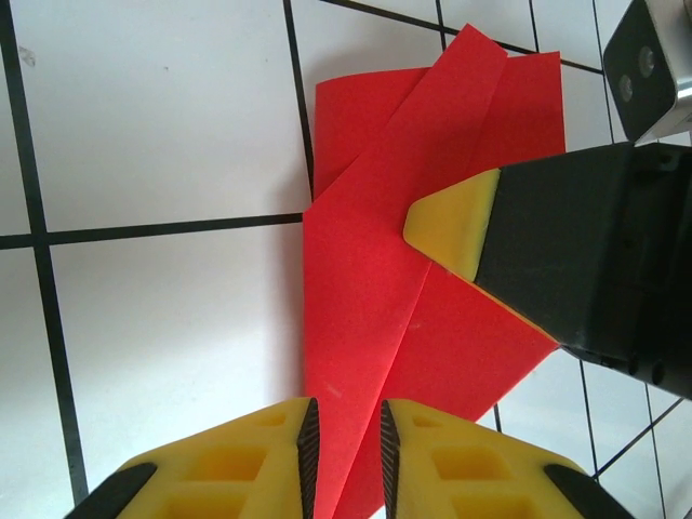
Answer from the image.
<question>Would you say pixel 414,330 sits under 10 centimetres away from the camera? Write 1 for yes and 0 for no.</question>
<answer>0</answer>
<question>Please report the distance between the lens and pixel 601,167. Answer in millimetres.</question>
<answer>Around 111 millimetres.</answer>
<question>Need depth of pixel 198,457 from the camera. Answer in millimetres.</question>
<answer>Roughly 67 millimetres from the viewpoint.</answer>
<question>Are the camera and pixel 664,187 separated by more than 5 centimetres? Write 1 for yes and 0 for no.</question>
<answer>1</answer>
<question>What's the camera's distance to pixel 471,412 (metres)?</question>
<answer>That's 0.157 metres.</answer>
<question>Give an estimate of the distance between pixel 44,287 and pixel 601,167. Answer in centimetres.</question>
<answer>I get 16.2 centimetres.</answer>
